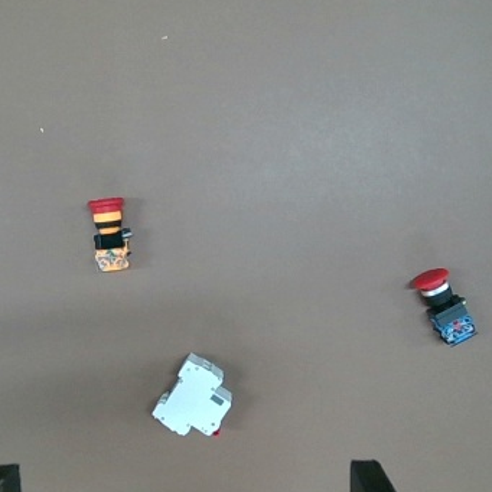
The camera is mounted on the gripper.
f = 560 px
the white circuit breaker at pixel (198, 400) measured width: 6.0 centimetres
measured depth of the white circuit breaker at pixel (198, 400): 59.8 centimetres
